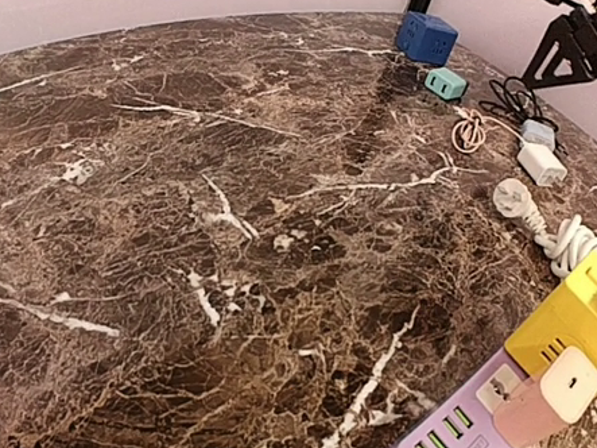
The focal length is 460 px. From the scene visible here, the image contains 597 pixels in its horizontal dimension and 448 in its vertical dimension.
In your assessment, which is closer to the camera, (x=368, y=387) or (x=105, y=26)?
(x=368, y=387)

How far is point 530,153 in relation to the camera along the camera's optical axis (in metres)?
0.463

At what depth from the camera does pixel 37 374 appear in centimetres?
20.0

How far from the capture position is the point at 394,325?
0.908ft

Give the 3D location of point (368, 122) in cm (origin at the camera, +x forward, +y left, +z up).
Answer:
(45.2, -7.0, 10.2)

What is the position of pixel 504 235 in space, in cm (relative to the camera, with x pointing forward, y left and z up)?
(37.4, -17.9, -0.8)

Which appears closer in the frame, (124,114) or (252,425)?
(252,425)

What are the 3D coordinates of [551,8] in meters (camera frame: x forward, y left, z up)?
(0.682, -0.447, 0.392)

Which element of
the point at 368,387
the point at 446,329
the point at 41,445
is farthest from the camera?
the point at 446,329

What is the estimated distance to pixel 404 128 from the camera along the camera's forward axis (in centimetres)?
46.1

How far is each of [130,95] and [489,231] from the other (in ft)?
1.119

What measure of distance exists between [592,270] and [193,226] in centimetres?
24.3

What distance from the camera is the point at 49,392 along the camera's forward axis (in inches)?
7.68

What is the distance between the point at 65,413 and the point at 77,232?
120 mm

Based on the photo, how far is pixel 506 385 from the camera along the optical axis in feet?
0.732

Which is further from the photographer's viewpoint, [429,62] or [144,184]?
[429,62]

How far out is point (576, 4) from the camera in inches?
14.57

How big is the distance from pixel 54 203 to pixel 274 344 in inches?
6.92

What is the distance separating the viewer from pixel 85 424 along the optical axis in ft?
0.622

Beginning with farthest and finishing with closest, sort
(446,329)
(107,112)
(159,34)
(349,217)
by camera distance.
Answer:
(159,34) > (107,112) > (349,217) > (446,329)

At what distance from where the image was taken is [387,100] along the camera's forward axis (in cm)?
50.1

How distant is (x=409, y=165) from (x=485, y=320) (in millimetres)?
168

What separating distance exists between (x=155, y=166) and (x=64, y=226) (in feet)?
0.281
